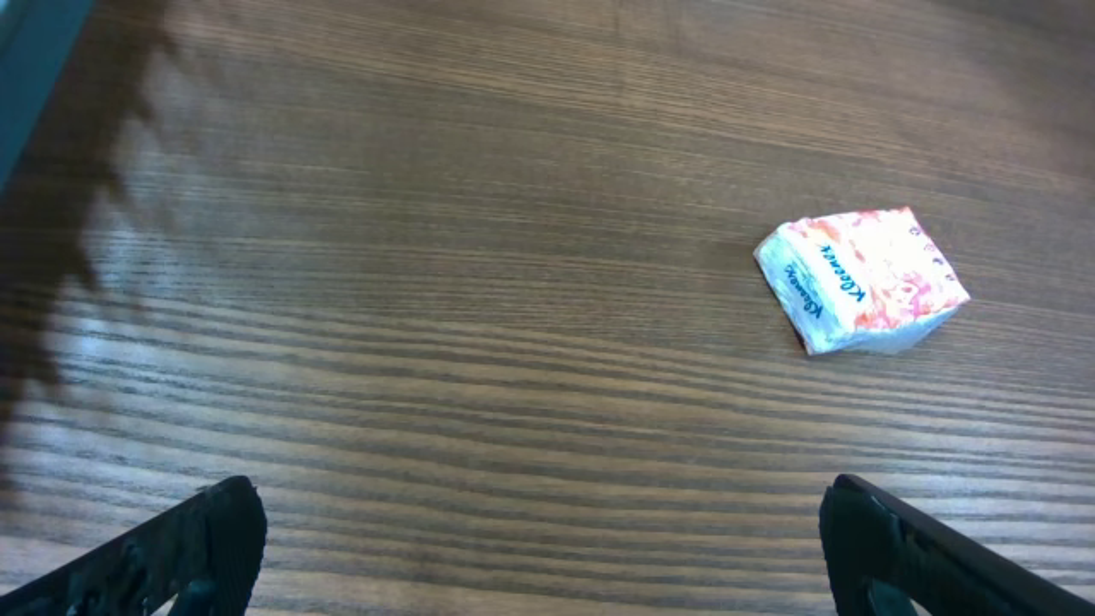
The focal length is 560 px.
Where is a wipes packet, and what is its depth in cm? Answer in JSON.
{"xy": [858, 271], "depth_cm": 22.7}
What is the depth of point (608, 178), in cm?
25.9
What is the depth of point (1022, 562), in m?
0.224
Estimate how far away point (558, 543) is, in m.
0.191
